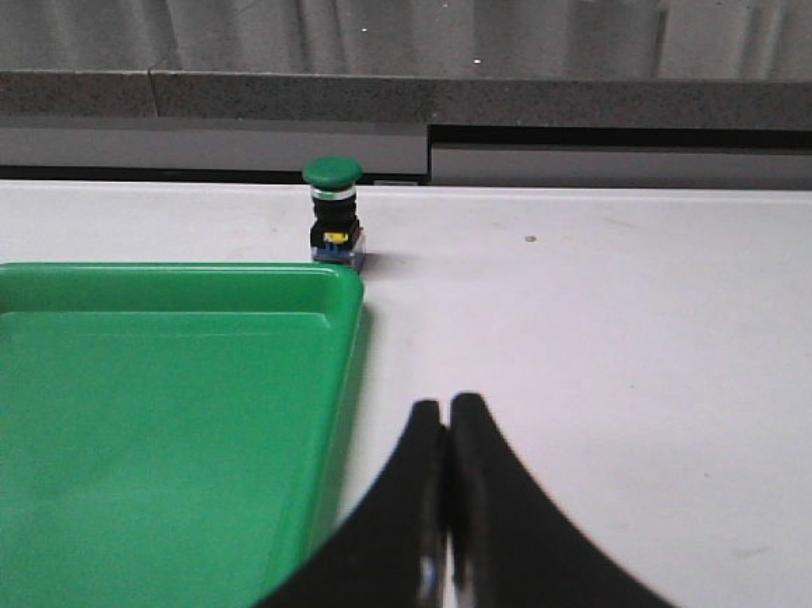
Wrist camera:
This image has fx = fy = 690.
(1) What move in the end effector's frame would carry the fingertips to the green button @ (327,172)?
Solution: 79 millimetres left, then 30 millimetres down, then 334 millimetres forward
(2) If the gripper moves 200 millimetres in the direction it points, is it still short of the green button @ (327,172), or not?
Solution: Yes
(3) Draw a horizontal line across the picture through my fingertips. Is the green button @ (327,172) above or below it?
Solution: Above
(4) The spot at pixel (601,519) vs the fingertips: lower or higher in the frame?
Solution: Lower
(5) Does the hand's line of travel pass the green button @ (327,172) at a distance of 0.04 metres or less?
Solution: No
